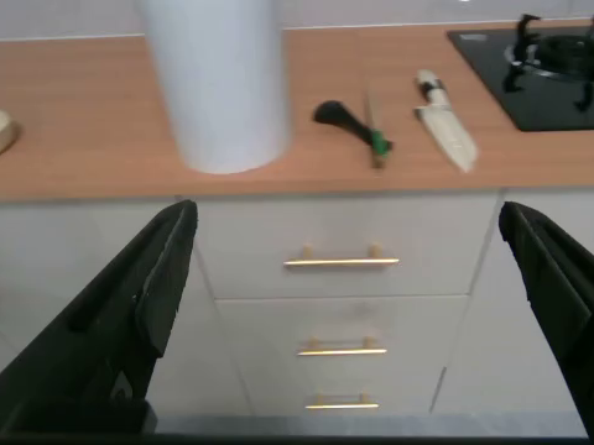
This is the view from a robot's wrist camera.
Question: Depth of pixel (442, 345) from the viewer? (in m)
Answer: about 0.640m

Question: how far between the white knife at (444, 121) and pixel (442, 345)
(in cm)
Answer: about 36.9cm

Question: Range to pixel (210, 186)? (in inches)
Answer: about 16.4in

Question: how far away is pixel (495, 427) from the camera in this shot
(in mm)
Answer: about 848mm

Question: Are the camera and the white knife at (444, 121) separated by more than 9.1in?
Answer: yep

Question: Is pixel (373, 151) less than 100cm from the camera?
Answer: yep

